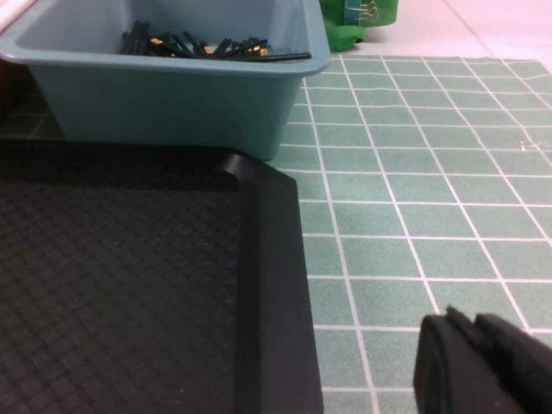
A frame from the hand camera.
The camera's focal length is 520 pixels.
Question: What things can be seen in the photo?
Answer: A blue-grey bin holding dark slender items, a black tray, a green tiled surface, a bright green object, dark gripper fingers

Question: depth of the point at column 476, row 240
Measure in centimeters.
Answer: The estimated depth of the point at column 476, row 240 from the camera is 35.1 cm.

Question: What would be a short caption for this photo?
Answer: Bin and black tray on a tiled surface

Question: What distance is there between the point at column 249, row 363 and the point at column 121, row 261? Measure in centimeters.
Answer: distance from the point at column 249, row 363 to the point at column 121, row 261 is roughly 10.9 cm

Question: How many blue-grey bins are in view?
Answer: One

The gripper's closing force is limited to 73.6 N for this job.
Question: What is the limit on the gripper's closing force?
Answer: The gripper's closing force is limited to 73.6 N.

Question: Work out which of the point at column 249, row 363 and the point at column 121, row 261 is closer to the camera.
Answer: Weighing the point at column 249, row 363 against the point at column 121, row 261 for camera distance, the nearer is the point at column 249, row 363.

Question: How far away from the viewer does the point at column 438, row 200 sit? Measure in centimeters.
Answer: Along the camera's viewing axis, the point at column 438, row 200 is 38.5 cm out.

